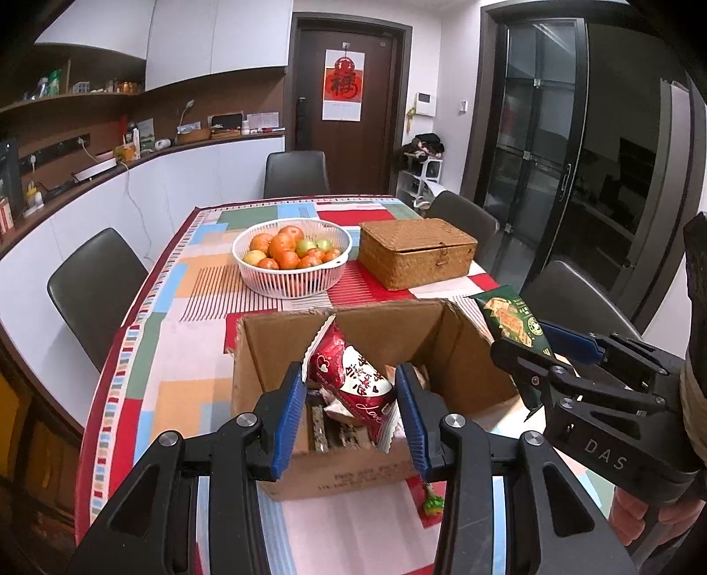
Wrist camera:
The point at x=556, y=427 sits 3.0 in from the camera.
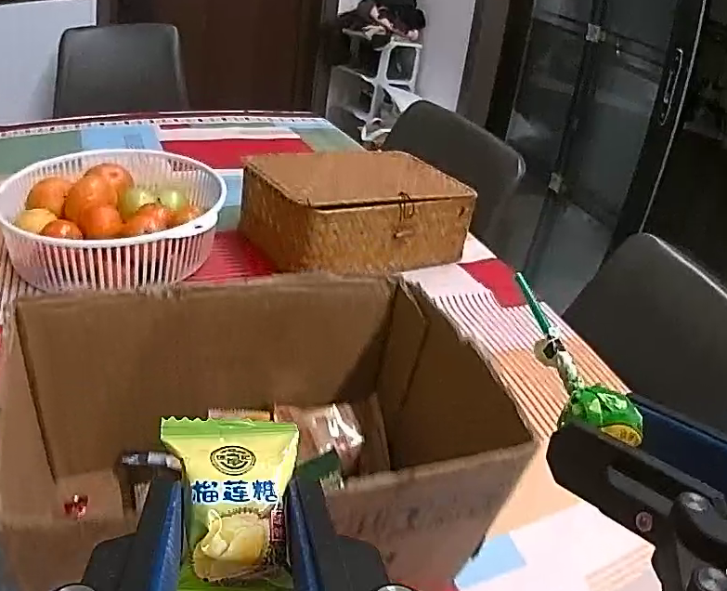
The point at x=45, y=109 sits 63.8 in from the camera.
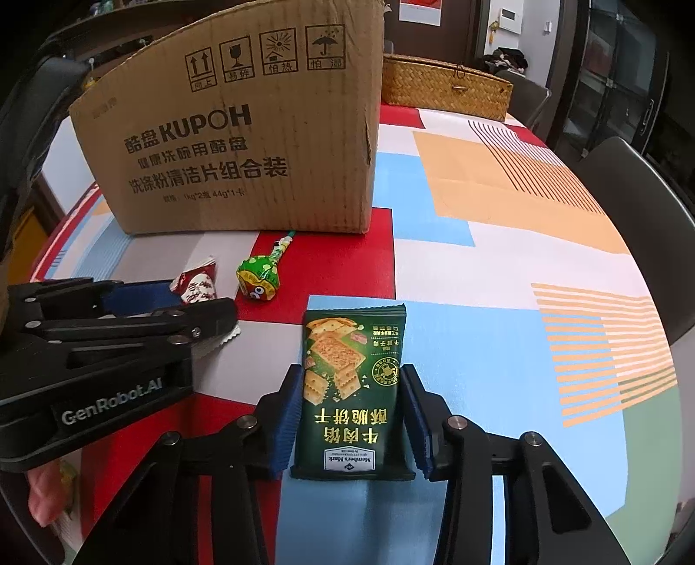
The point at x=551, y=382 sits 4.7 in from the camera.
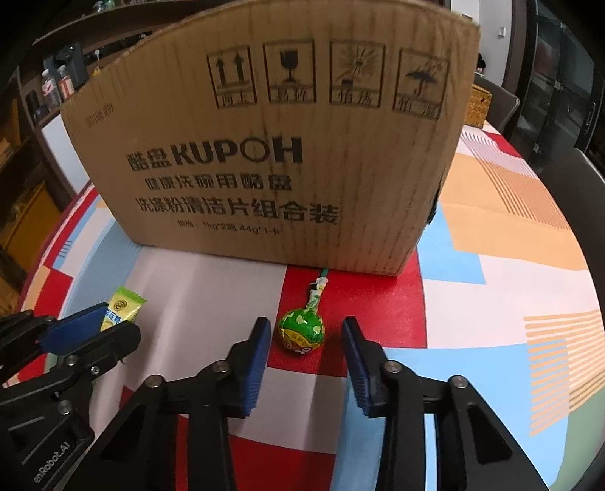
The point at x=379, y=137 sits 2.8 in from the camera.
